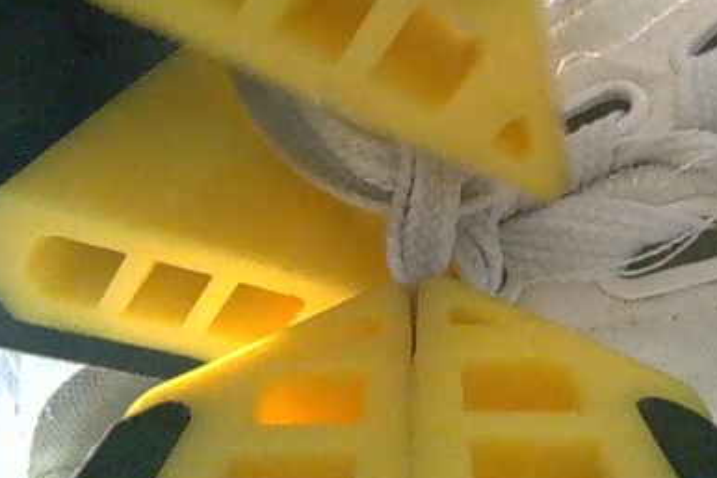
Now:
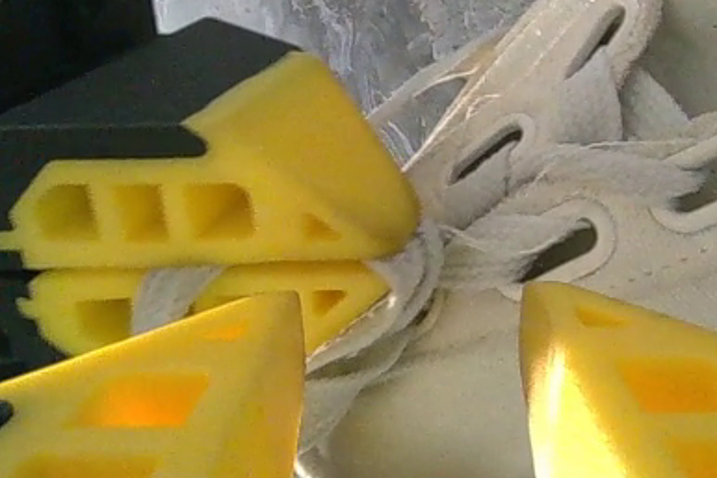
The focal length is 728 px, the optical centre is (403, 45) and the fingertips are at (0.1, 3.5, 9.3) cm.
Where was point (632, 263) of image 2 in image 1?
out of view
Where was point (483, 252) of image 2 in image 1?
[585, 237]
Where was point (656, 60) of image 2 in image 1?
out of view
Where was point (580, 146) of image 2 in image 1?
out of view
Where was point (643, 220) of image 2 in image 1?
out of view
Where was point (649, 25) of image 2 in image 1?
out of view
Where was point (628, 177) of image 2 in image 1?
out of view
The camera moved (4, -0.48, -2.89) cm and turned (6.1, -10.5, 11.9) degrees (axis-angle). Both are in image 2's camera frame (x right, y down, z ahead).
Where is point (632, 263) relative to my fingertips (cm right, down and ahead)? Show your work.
Same point in image 1: out of view, so can't triangulate
Depth by eye ~ 11.7 cm
Right of the camera = (x - centre x) * depth / focal length = (632 - 403) * 11.7 / 728 = 3.7 cm
Down from the camera = (y - centre y) * depth / focal length = (263 - 45) * 11.7 / 728 = 3.5 cm
Offset = (right, down, depth) - fingertips = (3.7, 3.5, 11.7) - (0.1, 3.5, 9.3) = (3.6, 0.0, 2.4) cm
Between the fingers? no
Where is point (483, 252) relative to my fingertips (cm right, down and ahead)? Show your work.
Same point in image 1: (585, 237)
Lens distortion: small
With the camera's turn undone = (585, 237) rotated by (-6.1, 10.5, -11.9) degrees = (793, 278)
Shift in x = 793 - 483 = 310 px
Pixels from centre = 793 - 403 = 390 px
Depth = (focal length * move right - pixels from centre * move ahead) / shift = (728 * 4 - 390 * (-2.89)) / 310 = (2912 - (-1127.1)) / 310 = 4039.1 / 310 = 13.0 cm
Right of the camera = (x - centre x) * depth / focal length = (483 - 403) * 13.0 / 728 = 1.4 cm
Down from the camera = (y - centre y) * depth / focal length = (252 - 45) * 13.0 / 728 = 3.7 cm
Offset = (right, down, depth) - fingertips = (1.4, 3.7, 13.0) - (0.1, 3.5, 9.3) = (1.3, 0.2, 3.7) cm
Between the fingers? no
